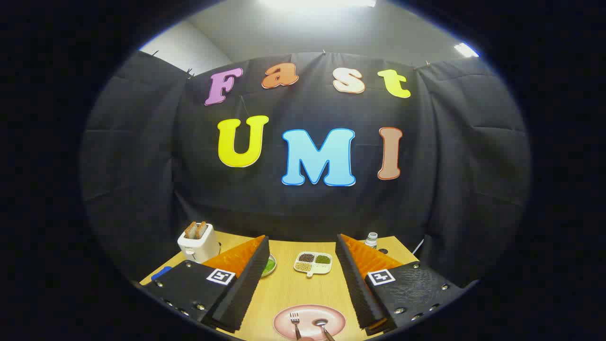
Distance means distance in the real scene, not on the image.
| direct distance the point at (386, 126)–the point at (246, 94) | 0.766 meters |
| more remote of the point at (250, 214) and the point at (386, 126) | the point at (250, 214) |
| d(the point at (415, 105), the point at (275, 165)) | 0.893 meters |
